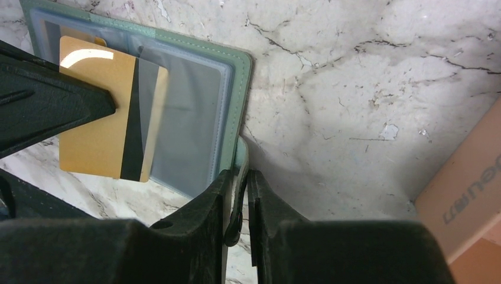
How far is the fingertip position from the tan credit card at [105, 148], in cm? Format: JSON
=> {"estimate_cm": 8.6}
